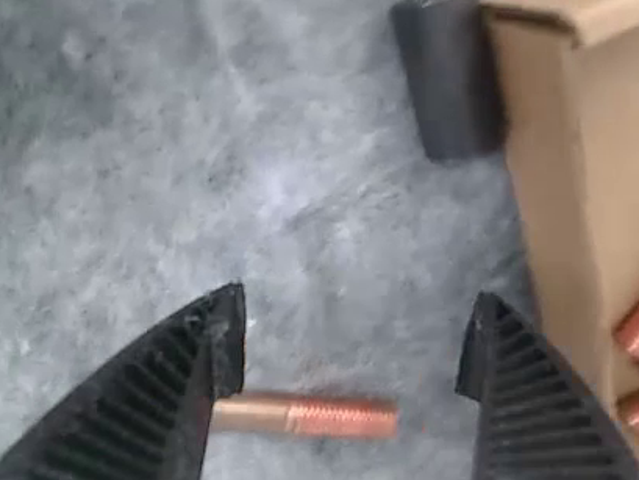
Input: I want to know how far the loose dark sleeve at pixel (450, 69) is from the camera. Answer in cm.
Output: 14.7 cm.
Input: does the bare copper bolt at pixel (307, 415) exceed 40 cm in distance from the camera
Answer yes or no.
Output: No.
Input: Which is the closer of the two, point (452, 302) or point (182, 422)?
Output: Point (182, 422).
